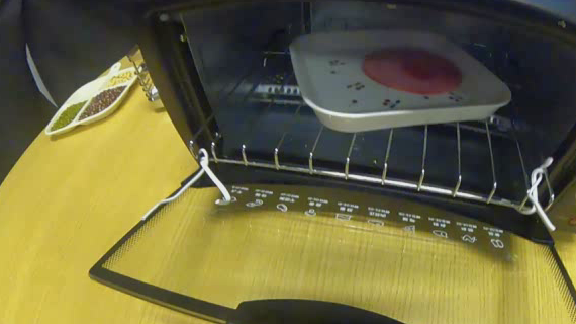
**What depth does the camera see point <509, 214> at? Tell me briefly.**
Estimated at 0.181 m.

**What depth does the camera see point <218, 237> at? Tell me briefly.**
Estimated at 0.218 m.

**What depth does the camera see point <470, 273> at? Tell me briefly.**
Estimated at 0.172 m.

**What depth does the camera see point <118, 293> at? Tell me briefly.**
Estimated at 0.203 m.

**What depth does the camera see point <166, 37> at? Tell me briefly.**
Estimated at 0.169 m.

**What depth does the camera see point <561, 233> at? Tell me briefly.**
Estimated at 0.189 m.

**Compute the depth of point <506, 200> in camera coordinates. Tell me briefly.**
About 0.173 m from the camera.

